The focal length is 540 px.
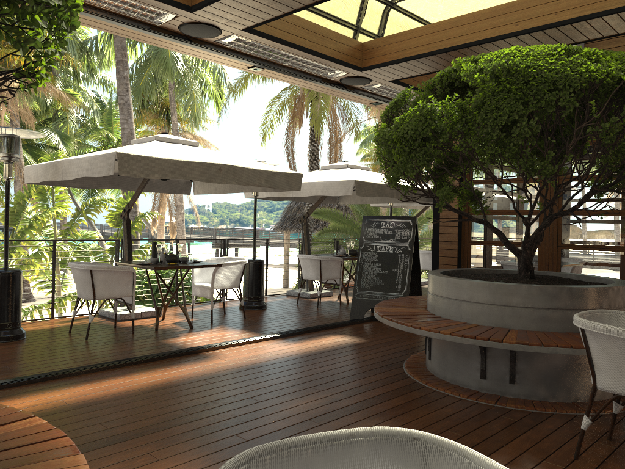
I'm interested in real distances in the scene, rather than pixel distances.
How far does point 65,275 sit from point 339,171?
27.9ft

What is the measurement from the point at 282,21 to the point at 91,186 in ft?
11.8

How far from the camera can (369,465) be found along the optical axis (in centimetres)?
123

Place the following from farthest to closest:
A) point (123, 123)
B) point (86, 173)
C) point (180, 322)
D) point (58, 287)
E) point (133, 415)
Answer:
point (123, 123), point (58, 287), point (180, 322), point (86, 173), point (133, 415)

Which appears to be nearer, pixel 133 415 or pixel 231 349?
pixel 133 415

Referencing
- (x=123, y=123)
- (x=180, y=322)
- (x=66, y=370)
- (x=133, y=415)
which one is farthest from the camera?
(x=123, y=123)

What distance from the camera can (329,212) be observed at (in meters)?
15.8

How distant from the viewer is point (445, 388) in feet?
13.6

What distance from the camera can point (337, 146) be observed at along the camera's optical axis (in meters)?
15.9

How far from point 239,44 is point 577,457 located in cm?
424

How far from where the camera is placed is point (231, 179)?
582cm

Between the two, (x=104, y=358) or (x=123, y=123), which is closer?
(x=104, y=358)

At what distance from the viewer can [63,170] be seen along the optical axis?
571 cm

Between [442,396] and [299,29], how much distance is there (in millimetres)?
3609

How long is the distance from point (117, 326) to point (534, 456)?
4890 mm

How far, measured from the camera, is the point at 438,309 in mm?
4486

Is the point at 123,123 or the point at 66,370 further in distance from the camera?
the point at 123,123

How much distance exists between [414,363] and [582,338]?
2082 mm

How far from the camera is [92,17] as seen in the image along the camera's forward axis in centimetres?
450

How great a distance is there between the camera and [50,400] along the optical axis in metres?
3.74

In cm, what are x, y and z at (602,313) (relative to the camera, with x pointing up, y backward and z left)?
(-53, -324, -173)

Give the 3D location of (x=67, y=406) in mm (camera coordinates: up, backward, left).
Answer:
(-1219, -3623, 1641)

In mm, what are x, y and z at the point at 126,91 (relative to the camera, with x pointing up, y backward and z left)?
(3397, -13843, 4770)
